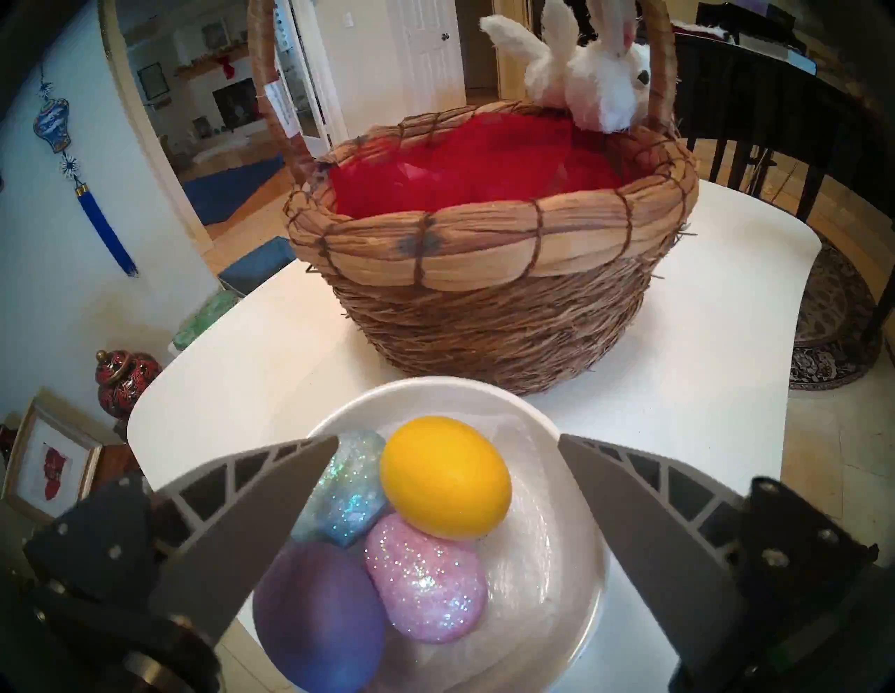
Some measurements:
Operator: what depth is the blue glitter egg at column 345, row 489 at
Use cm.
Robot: Roughly 12.8 cm
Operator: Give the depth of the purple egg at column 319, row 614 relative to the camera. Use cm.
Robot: Roughly 8.8 cm
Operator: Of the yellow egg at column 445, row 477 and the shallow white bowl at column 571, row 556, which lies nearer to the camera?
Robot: The yellow egg
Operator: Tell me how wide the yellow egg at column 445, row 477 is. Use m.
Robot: Roughly 0.048 m
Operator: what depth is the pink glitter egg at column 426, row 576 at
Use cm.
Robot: Roughly 10.8 cm
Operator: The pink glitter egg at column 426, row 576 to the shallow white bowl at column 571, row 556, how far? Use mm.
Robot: Roughly 60 mm
